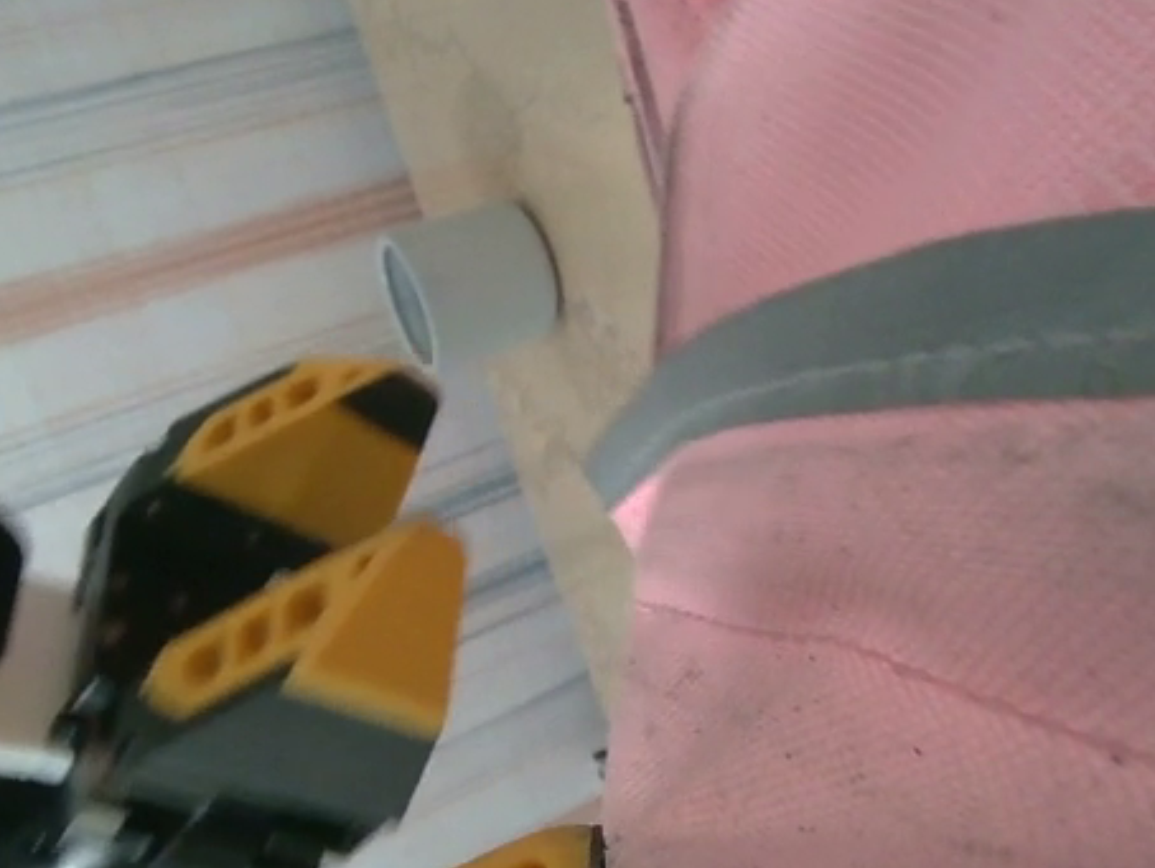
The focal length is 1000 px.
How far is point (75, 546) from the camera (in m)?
0.67
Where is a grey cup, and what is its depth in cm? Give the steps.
Position in the image: (471, 286)
Endpoints: (446, 218), (499, 350)
Size in the image = √((499 - 446)² + (350 - 218)²) = 142 px
Real size ≈ 7.1 cm
Distance = focal length · real size / size in the image = 1000 · 7.1 / 142 = 50.0 cm
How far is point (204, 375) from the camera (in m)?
0.69
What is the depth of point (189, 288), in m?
0.68
